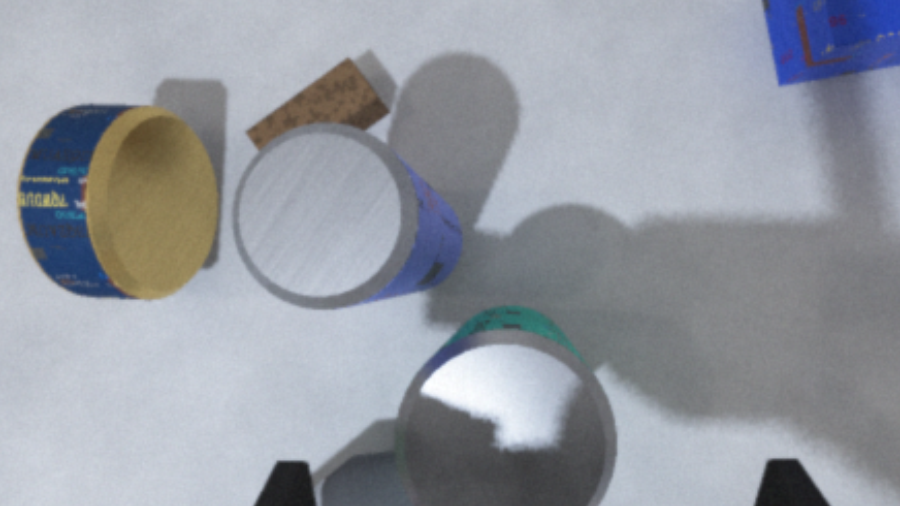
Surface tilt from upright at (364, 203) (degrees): 90
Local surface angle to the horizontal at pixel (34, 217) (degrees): 15
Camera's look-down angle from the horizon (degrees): 83
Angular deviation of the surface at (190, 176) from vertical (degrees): 0
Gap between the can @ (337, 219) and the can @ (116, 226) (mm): 74
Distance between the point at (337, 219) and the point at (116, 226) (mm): 121
